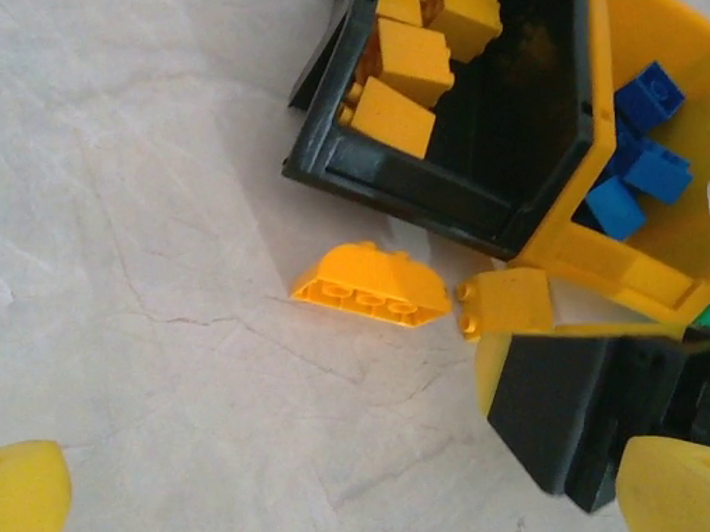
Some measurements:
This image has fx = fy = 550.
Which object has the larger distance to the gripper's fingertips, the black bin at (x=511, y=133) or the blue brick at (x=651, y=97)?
the blue brick
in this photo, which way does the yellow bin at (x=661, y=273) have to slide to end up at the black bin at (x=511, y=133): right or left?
left
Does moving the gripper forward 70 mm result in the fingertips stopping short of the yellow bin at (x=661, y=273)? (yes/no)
yes
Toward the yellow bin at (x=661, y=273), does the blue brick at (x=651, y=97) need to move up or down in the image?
down
